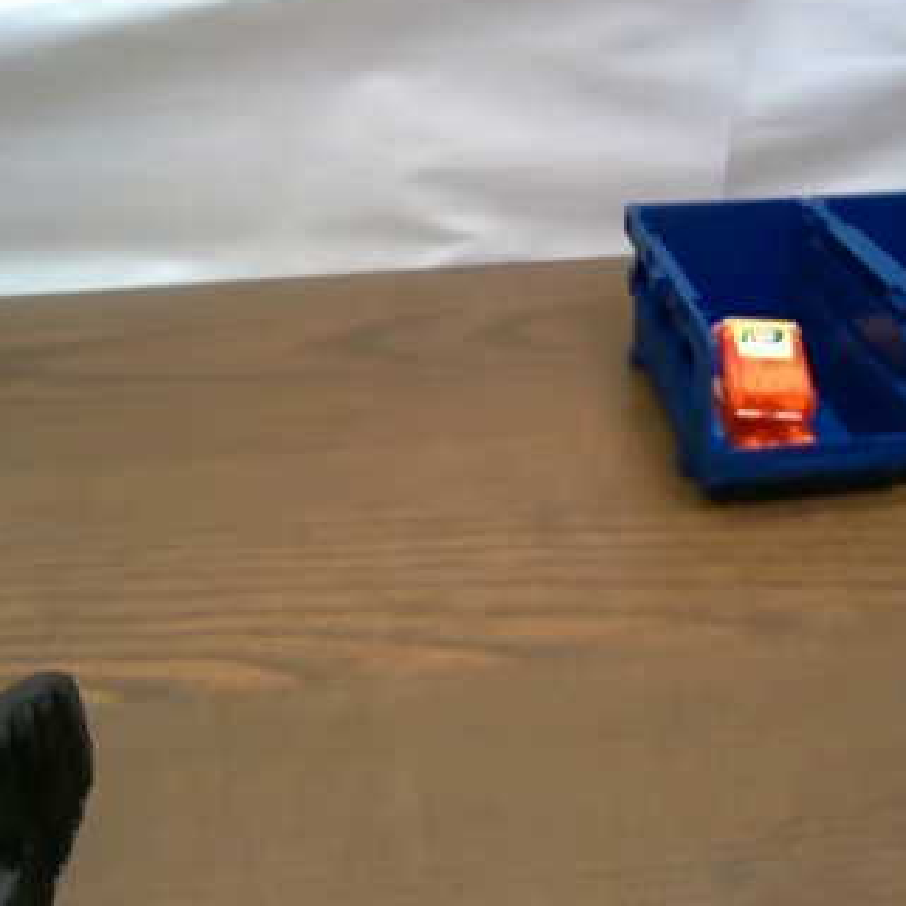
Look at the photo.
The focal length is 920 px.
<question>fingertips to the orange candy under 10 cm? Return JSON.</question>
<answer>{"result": false}</answer>
